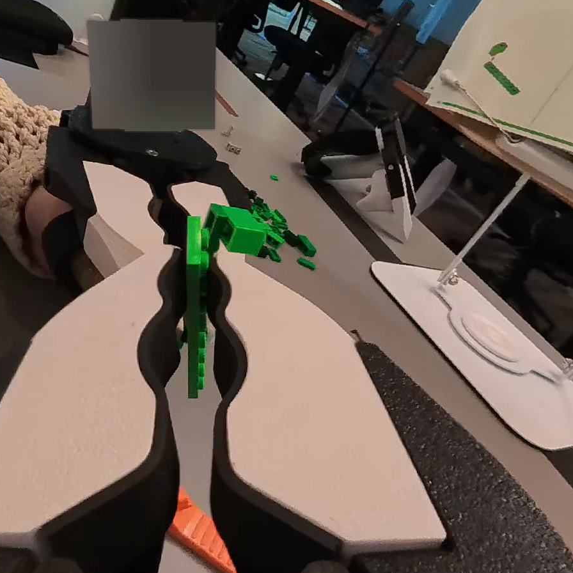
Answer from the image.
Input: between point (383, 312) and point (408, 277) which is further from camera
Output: point (408, 277)
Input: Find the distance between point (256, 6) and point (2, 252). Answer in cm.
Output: 434.9 centimeters
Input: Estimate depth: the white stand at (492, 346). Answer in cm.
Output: 51.1 centimeters
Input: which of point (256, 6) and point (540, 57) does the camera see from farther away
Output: point (256, 6)
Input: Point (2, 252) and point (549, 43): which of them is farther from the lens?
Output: point (549, 43)
